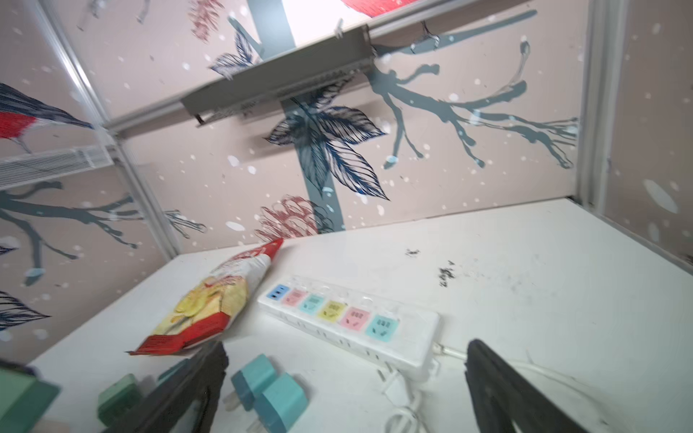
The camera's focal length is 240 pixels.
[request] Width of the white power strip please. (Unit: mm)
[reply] Approx. 80 mm
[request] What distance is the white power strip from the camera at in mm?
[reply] Approx. 307 mm
